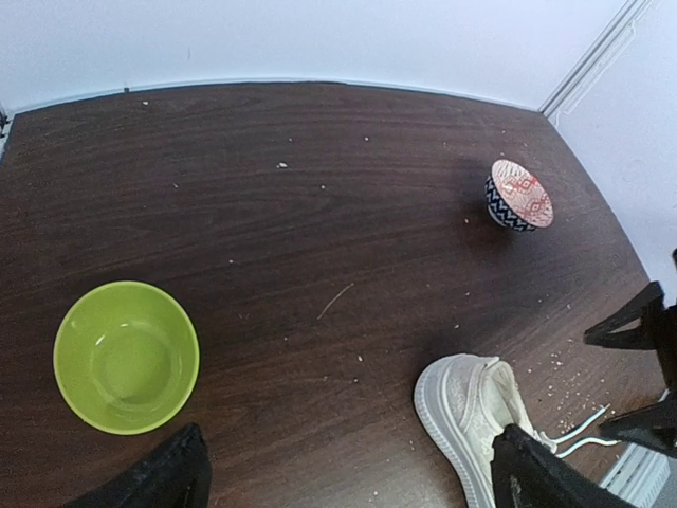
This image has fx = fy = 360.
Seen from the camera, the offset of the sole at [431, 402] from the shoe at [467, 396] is 2 cm left, 1 cm down and 3 cm forward.
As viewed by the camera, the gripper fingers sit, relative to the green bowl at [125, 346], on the right.
